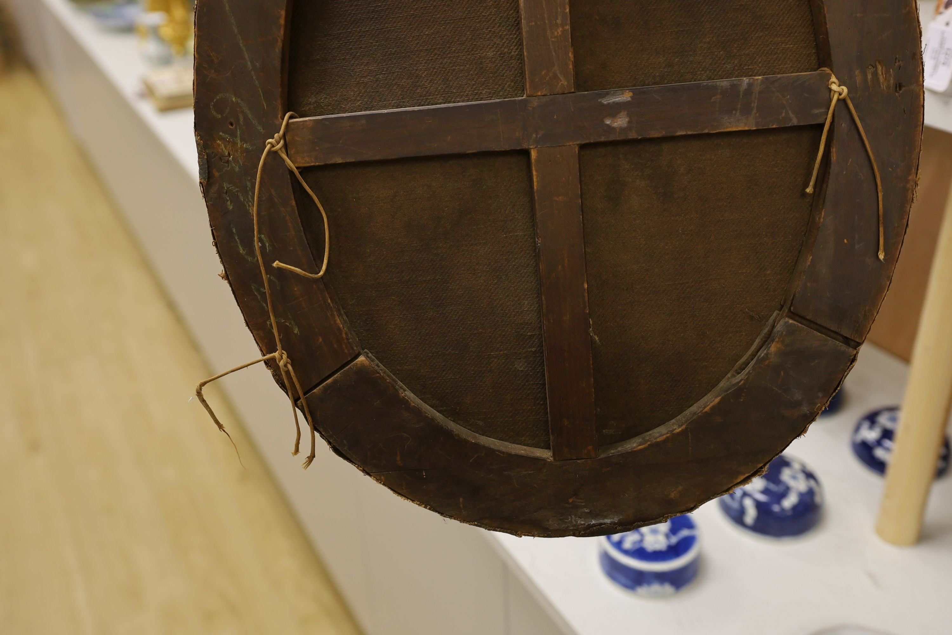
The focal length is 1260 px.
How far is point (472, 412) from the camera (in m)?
0.779
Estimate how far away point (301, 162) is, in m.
0.724
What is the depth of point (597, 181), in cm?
74.5
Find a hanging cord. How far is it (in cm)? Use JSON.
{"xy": [264, 278], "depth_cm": 73.3}
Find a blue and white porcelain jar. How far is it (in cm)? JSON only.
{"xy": [777, 501], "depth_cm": 119.9}
